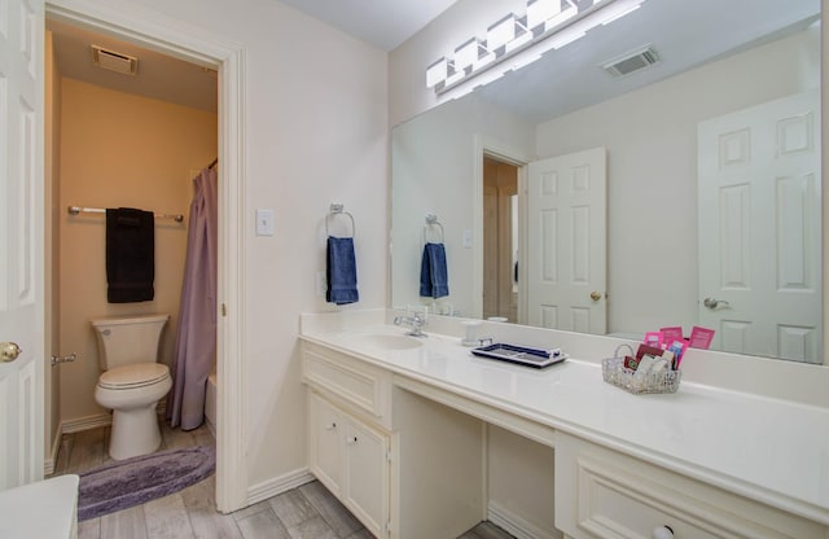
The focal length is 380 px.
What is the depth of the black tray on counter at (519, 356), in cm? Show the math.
Edge pixels: (472, 350), (564, 361)
Real span ≈ 32.4 cm
Apparent span = √((564 − 472)² + (361 − 350)²) = 93 px
Distance = focal length × real span / apparent span = 380 × 32.4 / 93 = 132.4 cm
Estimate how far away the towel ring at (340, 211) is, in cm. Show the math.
Edge pixels: (331, 203), (331, 235)
Real span ≈ 16.6 cm
Apparent span = 235 − 203 = 32 px
Distance = focal length × real span / apparent span = 380 × 16.6 / 32 = 197.1 cm
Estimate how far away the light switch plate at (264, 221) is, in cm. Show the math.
Edge pixels: (264, 209), (264, 236)
Real span ≈ 12.3 cm
Apparent span = 236 − 209 = 27 px
Distance = focal length × real span / apparent span = 380 × 12.3 / 27 = 173.1 cm
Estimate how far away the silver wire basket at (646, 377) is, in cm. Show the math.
Edge pixels: (601, 373), (680, 379)
Real span ≈ 20.3 cm
Apparent span = √((680 − 601)² + (379 − 373)²) = 79 px
Distance = focal length × real span / apparent span = 380 × 20.3 / 79 = 97.6 cm
